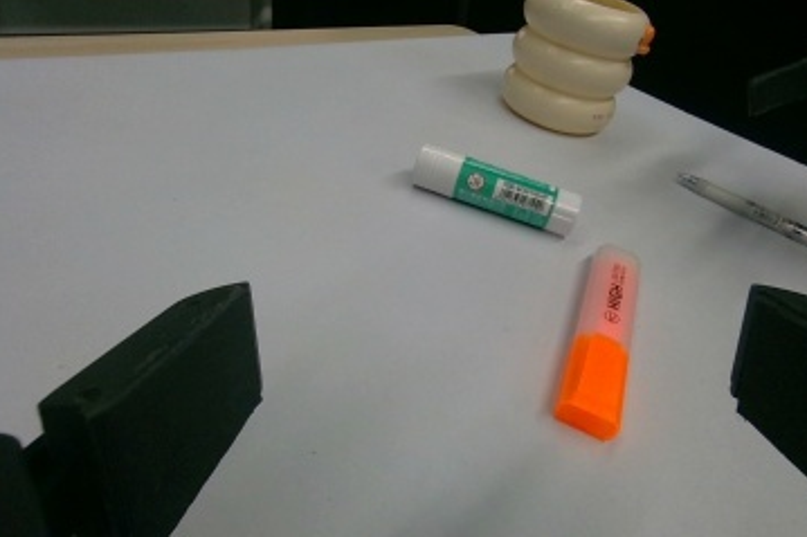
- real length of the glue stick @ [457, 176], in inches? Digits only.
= 3.8
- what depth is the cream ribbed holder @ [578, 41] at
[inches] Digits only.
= 14.3
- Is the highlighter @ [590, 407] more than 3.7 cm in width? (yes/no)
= no
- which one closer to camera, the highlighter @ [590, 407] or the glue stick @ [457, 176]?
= highlighter
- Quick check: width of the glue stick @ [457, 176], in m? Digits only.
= 0.024
